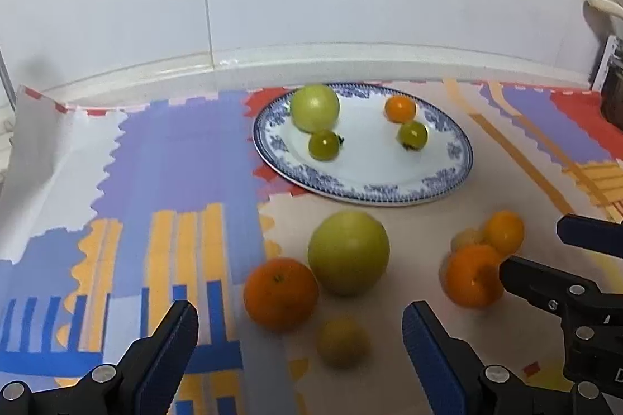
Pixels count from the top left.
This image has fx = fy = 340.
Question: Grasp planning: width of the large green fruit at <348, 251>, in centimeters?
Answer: 5cm wide.

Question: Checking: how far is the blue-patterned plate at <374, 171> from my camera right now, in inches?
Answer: Roughly 12in.

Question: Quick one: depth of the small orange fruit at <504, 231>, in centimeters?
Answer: About 22cm from the camera.

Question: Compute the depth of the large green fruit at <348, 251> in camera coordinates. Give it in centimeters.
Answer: Close to 19cm.

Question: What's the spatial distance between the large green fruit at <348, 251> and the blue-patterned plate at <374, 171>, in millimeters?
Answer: They're about 130mm apart.

